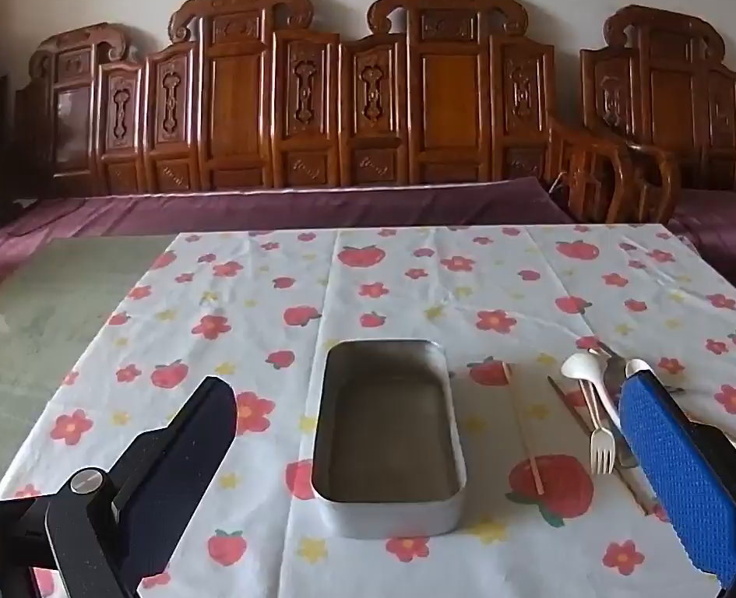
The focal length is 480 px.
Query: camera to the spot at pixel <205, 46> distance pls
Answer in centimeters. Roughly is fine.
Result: Depth: 138 centimeters.
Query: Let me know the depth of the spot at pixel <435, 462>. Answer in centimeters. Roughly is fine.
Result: The camera is 43 centimeters from the spot at pixel <435, 462>.
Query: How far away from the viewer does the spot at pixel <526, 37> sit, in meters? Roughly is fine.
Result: The camera is 1.31 meters from the spot at pixel <526, 37>.
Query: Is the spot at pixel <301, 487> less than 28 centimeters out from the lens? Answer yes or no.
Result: no
